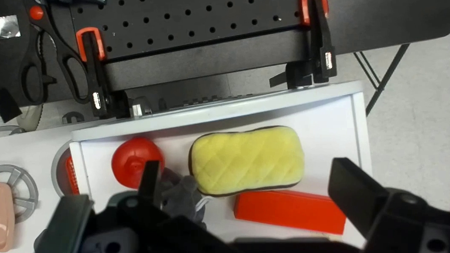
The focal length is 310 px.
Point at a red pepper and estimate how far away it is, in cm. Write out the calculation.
Position in the image: (132, 157)
Endpoints: (114, 176), (158, 147)
Size in the image = sqrt((158 - 114)^2 + (176 - 147)^2) = 53 px
True size ≈ 3.9 cm
Distance from the camera = focal length * true size / size in the image = 310 * 3.9 / 53 = 22.8 cm
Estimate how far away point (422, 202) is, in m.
0.114
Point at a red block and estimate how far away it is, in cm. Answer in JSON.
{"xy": [288, 209], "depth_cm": 26.3}
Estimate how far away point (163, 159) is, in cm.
24.7
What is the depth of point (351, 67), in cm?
109.4
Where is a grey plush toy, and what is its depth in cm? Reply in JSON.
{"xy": [181, 198], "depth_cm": 22.8}
